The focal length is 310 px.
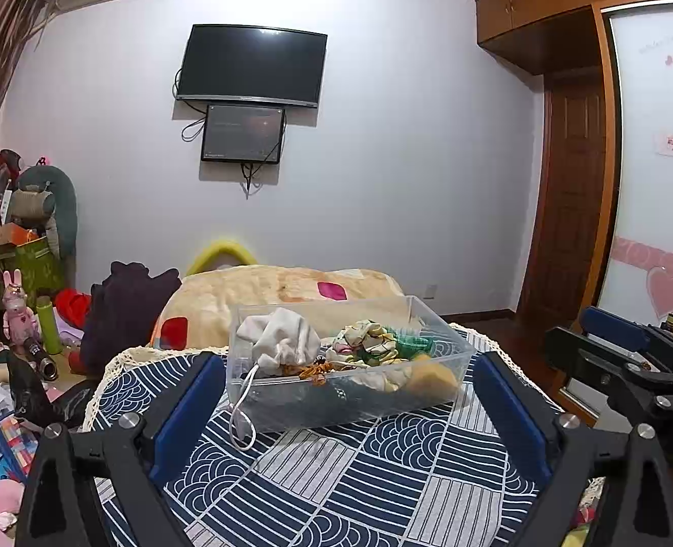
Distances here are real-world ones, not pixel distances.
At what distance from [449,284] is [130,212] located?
1997 mm

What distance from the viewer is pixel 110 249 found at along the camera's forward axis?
4.451ft

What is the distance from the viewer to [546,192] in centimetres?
188.2

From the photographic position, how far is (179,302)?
0.715 m

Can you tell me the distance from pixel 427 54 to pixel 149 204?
1809 mm

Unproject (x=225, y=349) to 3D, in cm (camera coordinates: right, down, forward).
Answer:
(-16.3, 11.1, 43.0)

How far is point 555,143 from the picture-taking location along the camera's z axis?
174.7 cm

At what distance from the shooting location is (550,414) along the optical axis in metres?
0.069

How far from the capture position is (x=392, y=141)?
1.632m

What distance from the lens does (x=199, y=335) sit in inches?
25.49

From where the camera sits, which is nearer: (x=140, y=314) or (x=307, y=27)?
(x=140, y=314)

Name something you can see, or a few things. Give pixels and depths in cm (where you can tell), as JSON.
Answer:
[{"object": "floral scrunchie", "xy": [368, 341], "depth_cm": 32.5}, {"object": "clear bin", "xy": [350, 397]}, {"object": "patterned cloth", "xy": [350, 489], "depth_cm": 22.1}, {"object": "white pouch", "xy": [281, 341], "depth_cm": 26.9}, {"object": "yellow sponge", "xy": [431, 379], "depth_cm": 30.0}]

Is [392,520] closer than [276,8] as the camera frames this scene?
Yes

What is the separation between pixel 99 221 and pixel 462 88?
2281 mm

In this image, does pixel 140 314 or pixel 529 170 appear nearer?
pixel 140 314

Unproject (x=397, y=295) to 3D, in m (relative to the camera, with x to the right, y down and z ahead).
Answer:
(0.191, 0.069, 0.975)

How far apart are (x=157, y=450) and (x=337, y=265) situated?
1.698m

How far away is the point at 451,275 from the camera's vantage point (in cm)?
202.0
